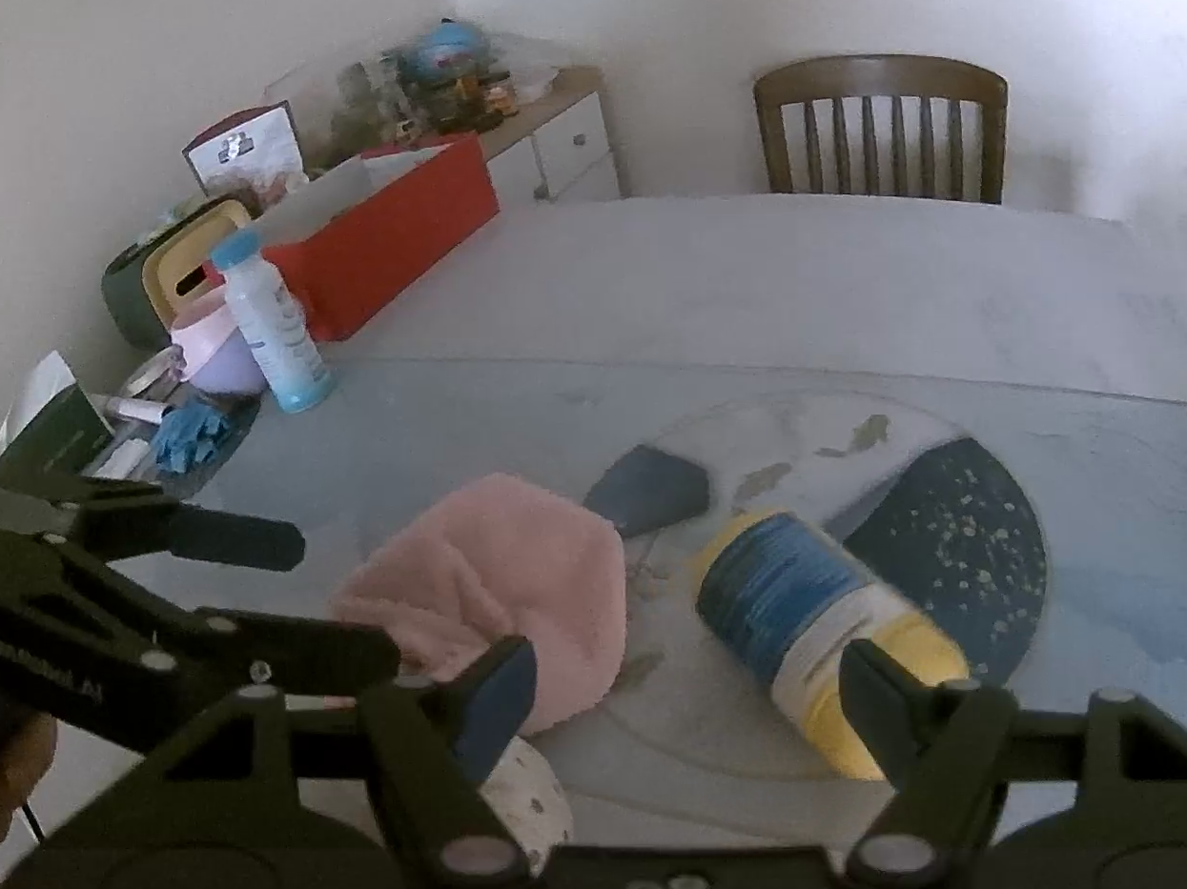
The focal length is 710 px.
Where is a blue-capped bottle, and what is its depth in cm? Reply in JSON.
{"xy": [273, 332], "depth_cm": 48.3}
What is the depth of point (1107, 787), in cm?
6.1
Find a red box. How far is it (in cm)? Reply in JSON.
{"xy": [392, 236], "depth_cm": 64.1}
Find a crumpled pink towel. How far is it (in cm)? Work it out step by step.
Location: (506, 579)
Opposite edges: (398, 533), (623, 659)
Apparent span = sqrt((623 - 398)^2 + (659 - 533)^2) = 258 px
Real span ≈ 11.1 cm
Depth = focal length * real span / apparent span = 710 * 11.1 / 258 = 30.5 cm
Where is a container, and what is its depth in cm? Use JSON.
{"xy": [802, 608], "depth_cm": 24.5}
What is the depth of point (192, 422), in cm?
50.6
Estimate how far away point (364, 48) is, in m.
1.000
